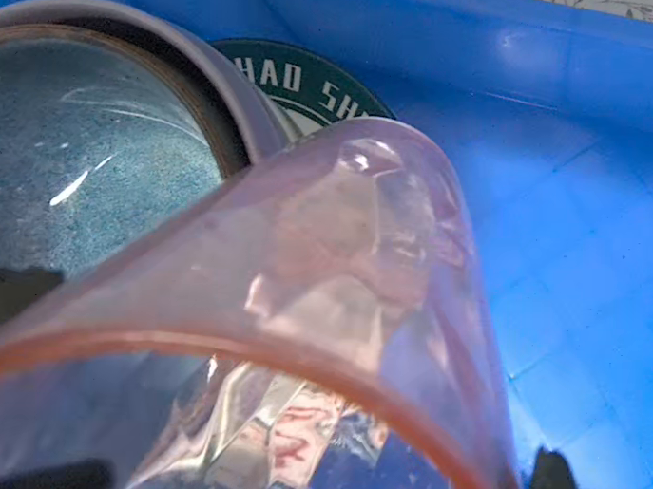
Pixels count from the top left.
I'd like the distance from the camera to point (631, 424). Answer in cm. 29.4 cm
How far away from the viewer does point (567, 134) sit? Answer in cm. 31.7 cm
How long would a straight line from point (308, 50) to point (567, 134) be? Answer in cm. 13.8 cm
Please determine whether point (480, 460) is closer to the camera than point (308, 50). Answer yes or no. yes
